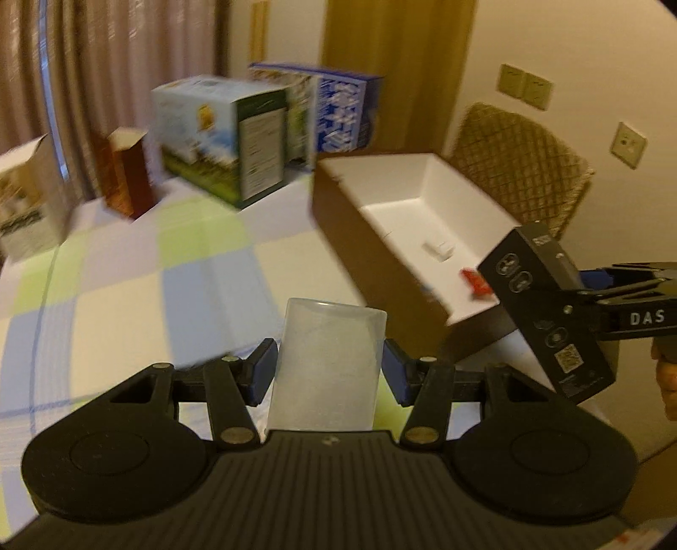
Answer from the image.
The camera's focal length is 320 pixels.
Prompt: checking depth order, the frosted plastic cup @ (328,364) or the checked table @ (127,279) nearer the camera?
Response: the frosted plastic cup

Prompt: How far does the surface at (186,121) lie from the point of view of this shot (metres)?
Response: 0.479 m

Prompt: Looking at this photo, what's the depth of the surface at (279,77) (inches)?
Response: 21.7 in

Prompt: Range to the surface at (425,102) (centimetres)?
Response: 81.2 cm

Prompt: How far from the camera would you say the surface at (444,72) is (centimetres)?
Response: 76.1 cm

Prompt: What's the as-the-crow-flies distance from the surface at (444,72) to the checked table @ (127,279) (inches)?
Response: 37.2 in

